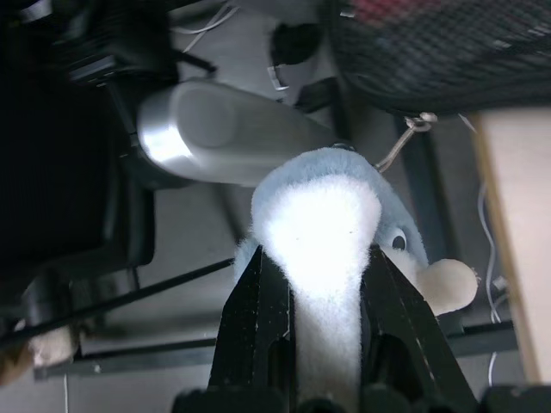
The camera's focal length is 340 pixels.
**Question:** Please estimate how far the pale blue-grey plush toy at (319, 207) lies from the spot at pixel (314, 316).
**Answer:** 0.02m

**Question:** What's the camera depth reading for the pale blue-grey plush toy at (319, 207)?
**Answer:** 0.07m

**Question:** Between the spot at pixel (463, 199) and the spot at pixel (425, 308), which is further from where the shot was taken?
**Answer:** the spot at pixel (463, 199)

**Question:** Is it the spot at pixel (263, 118) or the spot at pixel (467, 290) that's closer to the camera?
**Answer:** the spot at pixel (467, 290)

**Question:** does the camera sit more than 0.1m from the spot at pixel (399, 327)
**Answer:** no

**Question:** Looking at this photo, what's the depth of the spot at pixel (314, 316)?
**Answer:** 0.07m

**Question:** Checking: how far is the spot at pixel (425, 308) from the spot at pixel (467, 290)?
**Answer:** 0.05m

